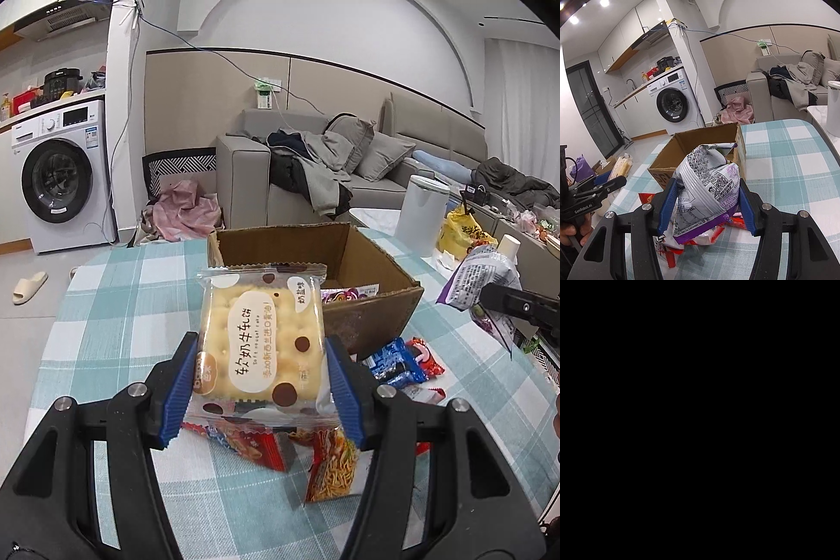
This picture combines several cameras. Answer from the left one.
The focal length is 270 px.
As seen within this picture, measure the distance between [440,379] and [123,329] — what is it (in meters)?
0.422

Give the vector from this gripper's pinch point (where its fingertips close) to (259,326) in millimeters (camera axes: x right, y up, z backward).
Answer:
(-1, 8, 10)

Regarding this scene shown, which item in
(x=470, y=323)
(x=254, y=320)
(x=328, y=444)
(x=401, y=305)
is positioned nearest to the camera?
(x=254, y=320)

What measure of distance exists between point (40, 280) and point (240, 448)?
1.477 m

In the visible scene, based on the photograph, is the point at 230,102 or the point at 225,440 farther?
the point at 230,102

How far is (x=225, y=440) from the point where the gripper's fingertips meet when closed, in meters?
0.119

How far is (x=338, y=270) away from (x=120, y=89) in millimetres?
1410

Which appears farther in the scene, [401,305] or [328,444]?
[401,305]

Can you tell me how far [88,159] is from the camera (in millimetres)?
1014

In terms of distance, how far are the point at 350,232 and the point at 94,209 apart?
1.458m

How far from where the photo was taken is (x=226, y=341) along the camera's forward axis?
0.378 feet

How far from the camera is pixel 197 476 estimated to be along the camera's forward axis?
0.176 meters

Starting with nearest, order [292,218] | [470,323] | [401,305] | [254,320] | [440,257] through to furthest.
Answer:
1. [254,320]
2. [401,305]
3. [470,323]
4. [440,257]
5. [292,218]

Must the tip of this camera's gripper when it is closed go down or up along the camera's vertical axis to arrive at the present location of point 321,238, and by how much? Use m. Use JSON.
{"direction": "up", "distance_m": 0.087}

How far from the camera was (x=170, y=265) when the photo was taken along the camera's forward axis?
44.1cm

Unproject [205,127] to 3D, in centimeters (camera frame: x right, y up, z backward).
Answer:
(-53.6, 111.3, -165.8)

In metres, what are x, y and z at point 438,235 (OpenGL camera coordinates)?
(0.516, 0.138, -0.743)

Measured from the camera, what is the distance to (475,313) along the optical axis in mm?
161

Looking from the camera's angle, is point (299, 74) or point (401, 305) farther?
point (299, 74)

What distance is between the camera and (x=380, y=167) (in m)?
1.606

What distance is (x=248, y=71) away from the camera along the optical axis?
1491 millimetres

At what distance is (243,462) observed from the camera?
0.196 metres

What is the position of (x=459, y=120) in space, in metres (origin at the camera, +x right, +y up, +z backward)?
(2.140, 1.807, -2.130)

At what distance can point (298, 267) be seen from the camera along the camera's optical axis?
14.7cm

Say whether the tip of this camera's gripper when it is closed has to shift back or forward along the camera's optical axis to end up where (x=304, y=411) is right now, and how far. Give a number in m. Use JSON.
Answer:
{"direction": "back", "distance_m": 0.027}

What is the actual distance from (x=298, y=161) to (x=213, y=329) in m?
1.382

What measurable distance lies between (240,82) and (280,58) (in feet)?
1.260
